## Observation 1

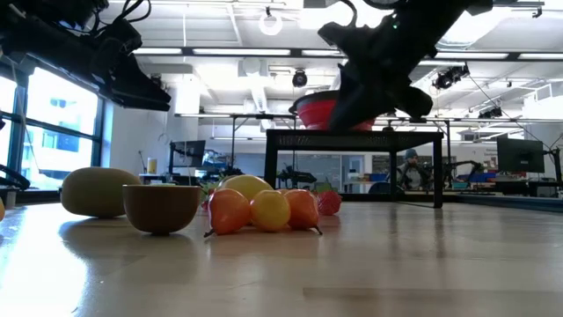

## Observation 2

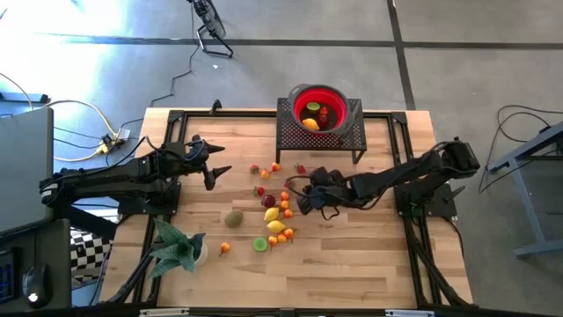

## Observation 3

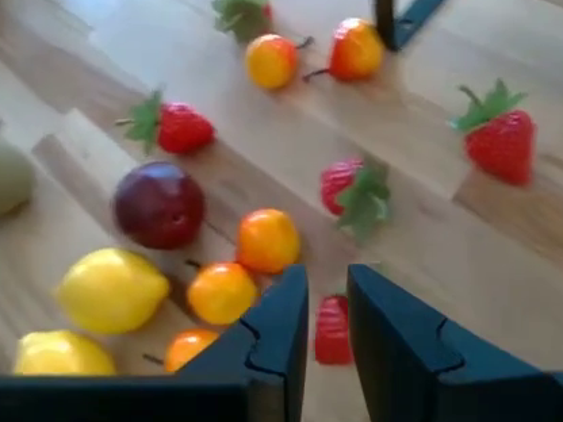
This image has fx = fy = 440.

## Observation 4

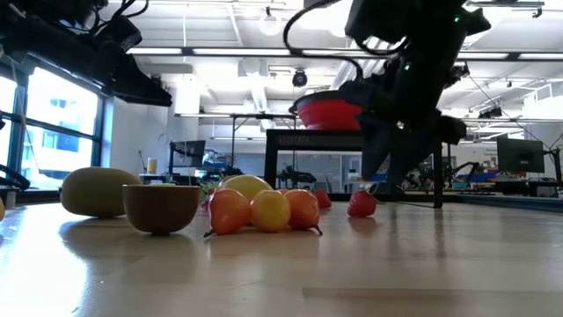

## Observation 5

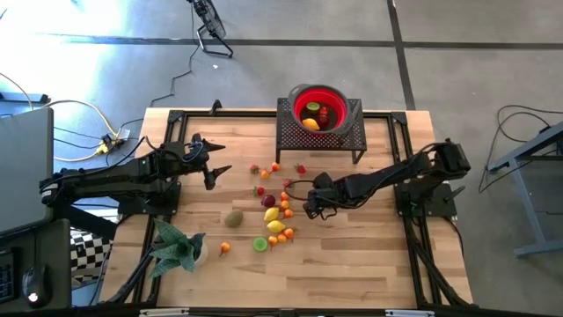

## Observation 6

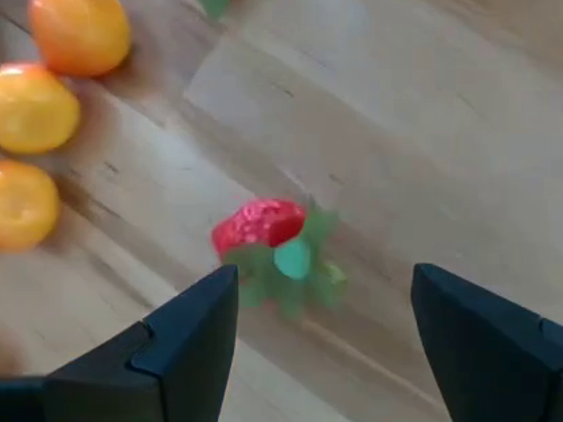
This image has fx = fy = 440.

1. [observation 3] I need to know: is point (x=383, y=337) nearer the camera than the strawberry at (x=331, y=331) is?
Yep
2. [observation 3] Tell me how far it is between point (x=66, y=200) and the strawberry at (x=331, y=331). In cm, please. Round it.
20 cm
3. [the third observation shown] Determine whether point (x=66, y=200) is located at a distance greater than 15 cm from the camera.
Yep
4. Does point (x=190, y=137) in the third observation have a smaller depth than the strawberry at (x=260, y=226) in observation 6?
Nope
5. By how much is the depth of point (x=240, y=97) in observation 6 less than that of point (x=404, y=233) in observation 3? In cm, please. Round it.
6 cm
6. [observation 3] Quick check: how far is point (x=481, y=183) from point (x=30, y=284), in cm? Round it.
26 cm
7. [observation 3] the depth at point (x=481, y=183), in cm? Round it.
22 cm
